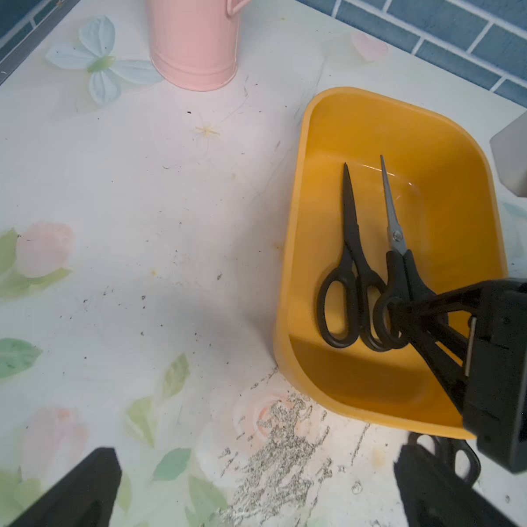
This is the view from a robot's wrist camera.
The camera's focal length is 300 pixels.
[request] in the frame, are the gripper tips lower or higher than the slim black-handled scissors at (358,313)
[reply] Lower
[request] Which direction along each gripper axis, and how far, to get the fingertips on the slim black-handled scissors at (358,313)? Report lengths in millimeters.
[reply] Right by 82 millimeters / down by 47 millimeters / forward by 141 millimeters
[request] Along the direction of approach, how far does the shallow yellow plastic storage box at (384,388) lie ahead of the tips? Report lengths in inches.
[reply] 4.3 inches
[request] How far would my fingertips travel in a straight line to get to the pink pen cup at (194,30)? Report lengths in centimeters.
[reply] 30.3 centimeters
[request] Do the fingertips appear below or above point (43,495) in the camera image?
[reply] Above
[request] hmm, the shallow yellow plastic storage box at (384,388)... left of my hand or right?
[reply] Right
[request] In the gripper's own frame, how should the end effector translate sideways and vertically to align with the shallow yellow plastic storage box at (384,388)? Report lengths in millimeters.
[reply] Right by 101 millimeters / down by 93 millimeters
